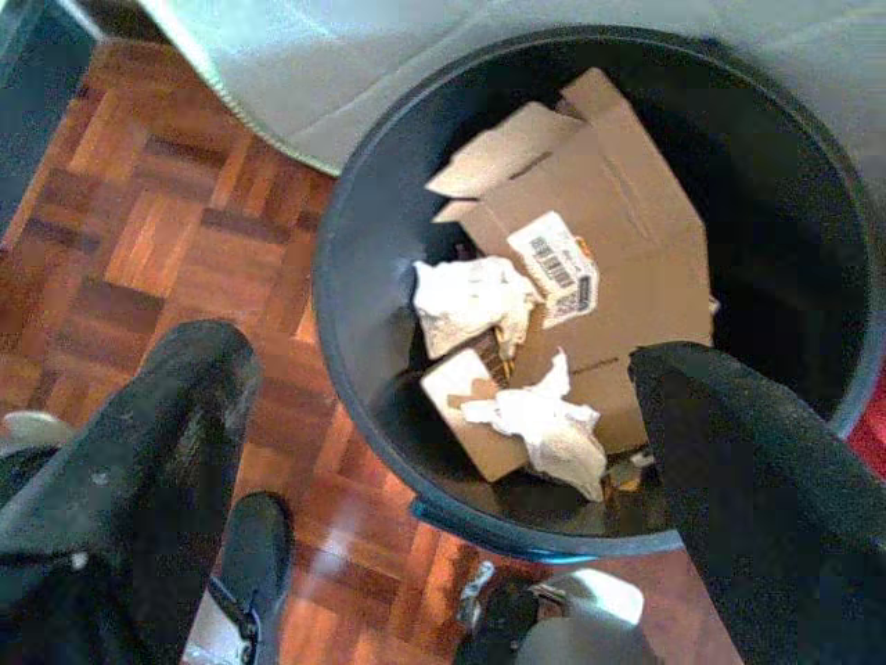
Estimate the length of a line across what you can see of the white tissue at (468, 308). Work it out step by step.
Physical size ≈ 9.6 cm
Edges: (416, 308), (532, 308)
Size in the image = 532 − 416 = 116 px
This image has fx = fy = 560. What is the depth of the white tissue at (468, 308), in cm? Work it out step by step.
Distance = focal length × physical size / size in the image = 560 × 9.6 / 116 = 46.3 cm
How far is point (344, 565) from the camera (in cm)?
59.5
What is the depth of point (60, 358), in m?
0.704
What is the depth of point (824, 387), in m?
0.285
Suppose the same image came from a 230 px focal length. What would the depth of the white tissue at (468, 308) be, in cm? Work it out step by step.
Distance = focal length × physical size / size in the image = 230 × 9.6 / 116 = 19.0 cm
